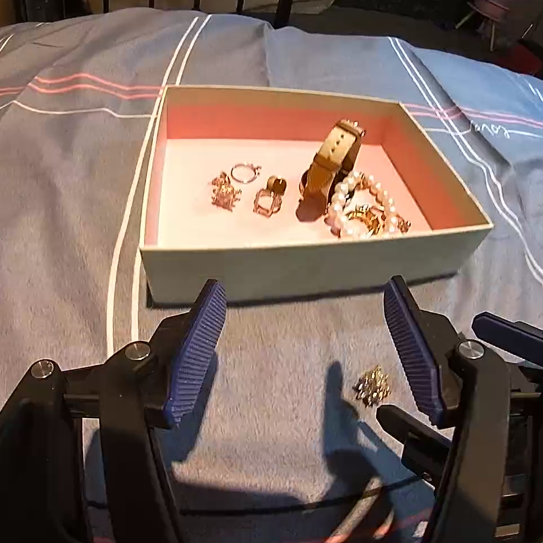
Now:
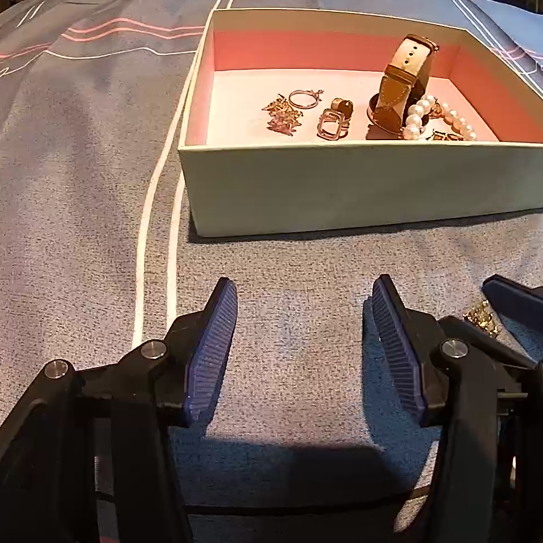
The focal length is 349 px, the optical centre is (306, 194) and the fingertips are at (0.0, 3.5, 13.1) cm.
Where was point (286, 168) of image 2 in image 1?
[221, 263]
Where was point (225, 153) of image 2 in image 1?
[174, 254]
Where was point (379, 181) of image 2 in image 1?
[297, 269]
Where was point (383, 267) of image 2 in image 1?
[301, 332]
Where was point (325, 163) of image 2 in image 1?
[252, 260]
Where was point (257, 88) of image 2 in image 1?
[204, 159]
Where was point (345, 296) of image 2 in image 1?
[271, 354]
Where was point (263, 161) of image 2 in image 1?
[203, 259]
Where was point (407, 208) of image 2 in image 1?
[323, 283]
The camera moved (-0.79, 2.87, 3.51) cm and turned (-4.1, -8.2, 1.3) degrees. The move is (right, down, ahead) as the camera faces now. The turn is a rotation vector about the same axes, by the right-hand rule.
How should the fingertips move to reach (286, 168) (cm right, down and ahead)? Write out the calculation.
Match in image 1: (221, 263)
Lens distortion: small
Without the rotation = (221, 263) rotated by (4.1, 8.2, -1.3) degrees = (274, 237)
Shift in y = 237 - 168 = 69 px
Pixels from centre = 237 - 194 = 43 px
Depth = (focal length * move down - pixels from centre * move ahead) / shift = (349 * 2.87 - 43 * 3.51) / 69 = (1001.63 - 150.93) / 69 = 850.7 / 69 = 12.3 cm
Right of the camera = (x - centre x) * depth / focal length = (286 - 306) * 12.3 / 349 = -0.7 cm
Down from the camera = (y - centre y) * depth / focal length = (168 - 194) * 12.3 / 349 = -0.9 cm
Offset = (right, down, depth) - fingertips = (-0.7, -0.9, 12.3) - (0.0, 3.5, 13.1) = (-0.7, -4.4, -0.8) cm
Is that point where the fingertips would close? no
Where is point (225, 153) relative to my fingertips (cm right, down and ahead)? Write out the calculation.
Match in image 1: (174, 254)
Lens distortion: small
Without the rotation = (174, 254) rotated by (4.1, 8.2, -1.3) degrees = (231, 229)
Shift in y = 229 - 153 = 76 px
Pixels from centre = 229 - 194 = 35 px
Depth = (focal length * move down - pixels from centre * move ahead) / shift = (349 * 2.87 - 35 * 3.51) / 76 = (1001.63 - 122.85) / 76 = 878.78 / 76 = 11.6 cm
Right of the camera = (x - centre x) * depth / focal length = (225 - 306) * 11.6 / 349 = -2.7 cm
Down from the camera = (y - centre y) * depth / focal length = (153 - 194) * 11.6 / 349 = -1.4 cm
Offset = (right, down, depth) - fingertips = (-2.7, -1.4, 11.6) - (0.0, 3.5, 13.1) = (-2.7, -4.9, -1.5) cm
Is that point where the fingertips would close? no
